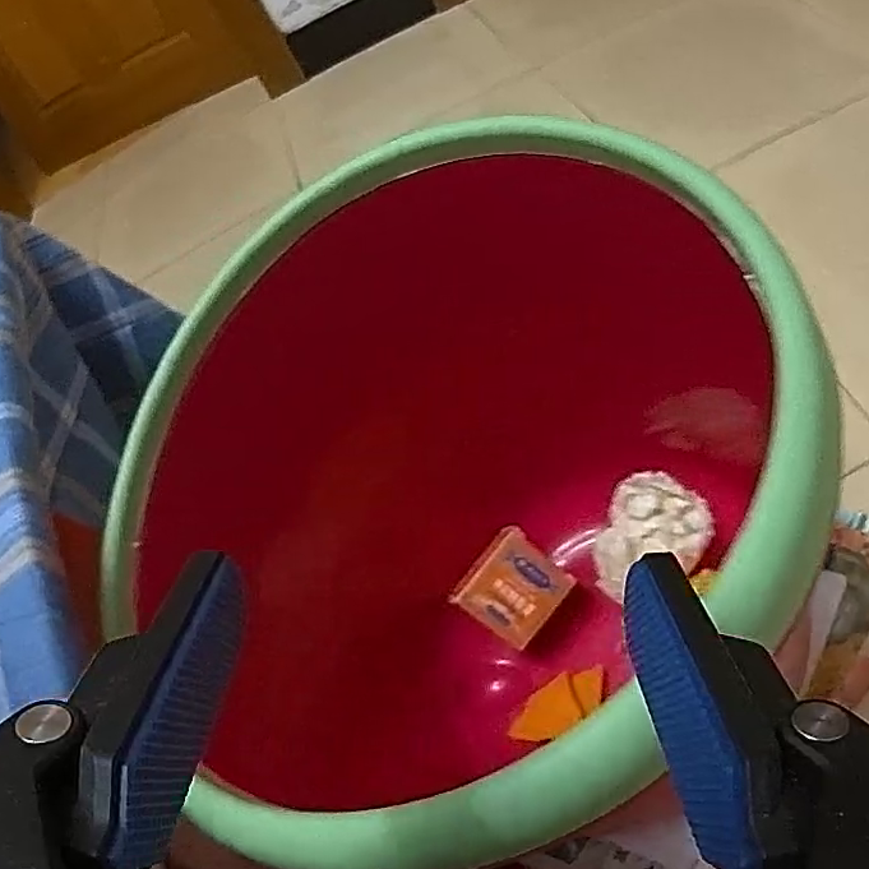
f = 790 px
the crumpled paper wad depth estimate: 0.383 m
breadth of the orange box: 0.049 m
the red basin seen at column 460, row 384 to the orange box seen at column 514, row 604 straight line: 0.119 m
